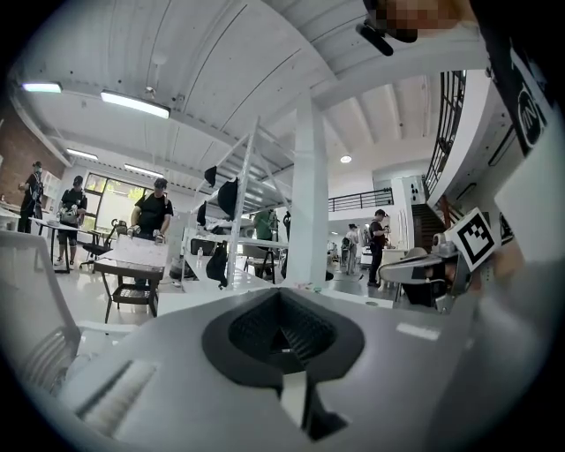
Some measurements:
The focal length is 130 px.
**Question:** Estimate depth: the spot at pixel [296, 103]. Give it in mm. Leave out the unit.
**Answer:** 1382

**Question:** Let me know the depth of the spot at pixel [303, 147]. Give it in mm. Leave out the unit.
**Answer:** 1120

**Question:** Which is closer to where the photo was taken from, the spot at pixel [318, 134] or the spot at pixel [317, 274]?
**Answer:** spot at pixel [317, 274]

**Question:** What is the distance between the camera and the spot at pixel [227, 244], in mm? Leave out the unit.
**Answer:** 771

**Question:** Can you tell how far the spot at pixel [199, 245] is from the camera, in mm? Leave out the unit.
**Answer:** 2447

**Question:** What's the range from the camera to the spot at pixel [296, 183], in mm? Leave out the unit.
**Answer:** 1097

